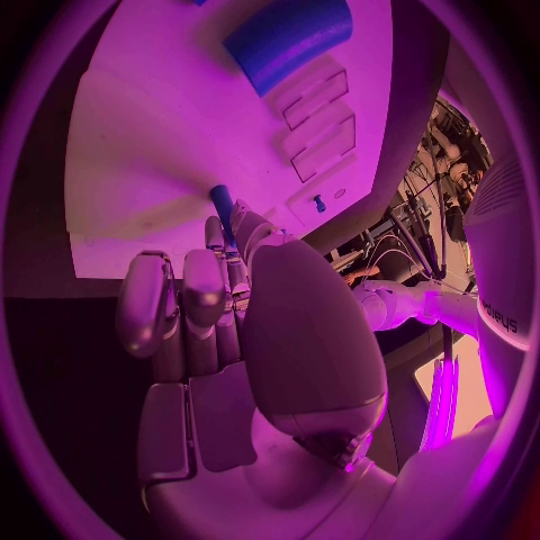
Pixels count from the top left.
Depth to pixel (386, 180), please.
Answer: Roughly 0.262 meters.
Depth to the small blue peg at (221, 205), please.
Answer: Roughly 0.122 meters.
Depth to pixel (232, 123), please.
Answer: Roughly 0.091 meters.
